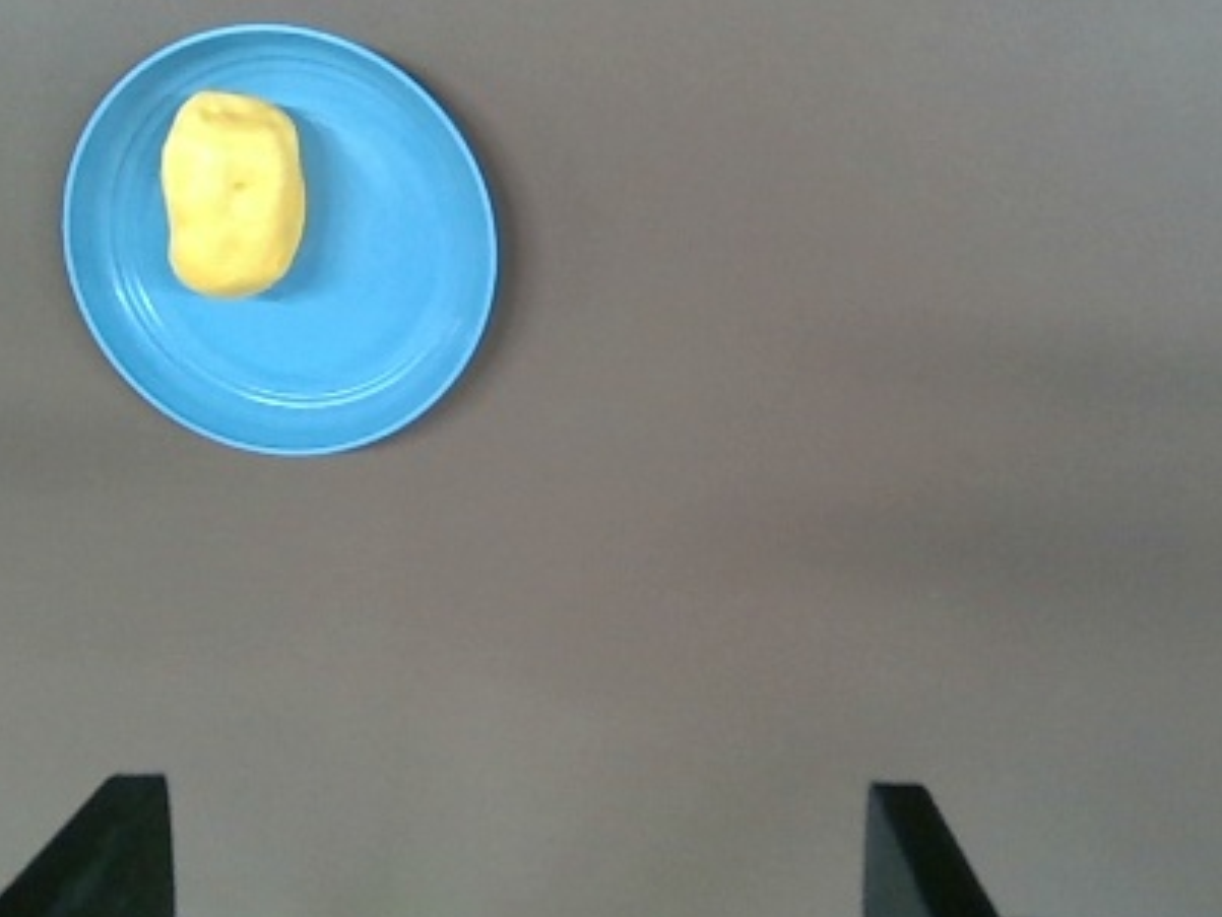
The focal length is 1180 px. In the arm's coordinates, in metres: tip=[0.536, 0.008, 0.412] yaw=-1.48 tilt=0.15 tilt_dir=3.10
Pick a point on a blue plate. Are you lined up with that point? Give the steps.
Blue plate: pixel (318, 367)
Where the gripper would land: (592, 281)
Gap right in the picture ~ -0.133 m
Gap up in the picture ~ -0.040 m
Picture right, in the arm's axes = (cos(yaw), sin(yaw)) = (cos(-1.48), sin(-1.48)) = (0.091, -0.996)
Picture up, in the arm's axes = (-sin(yaw), cos(yaw)) = (0.996, 0.091)
Move = gap right * picture right + gap up * picture up = -0.133 * (0.091, -0.996) + (-0.040) * (0.996, 0.091) = (-0.052, 0.129) m
Goal = tip + move = (0.536, 0.008) + (-0.052, 0.129) = (0.484, 0.137) m
Distance to move = sqrt((-0.052)**2 + 0.129**2) = 0.139 m
Lined up (within 0.02 m)? 0.139 >= 0.02, so no
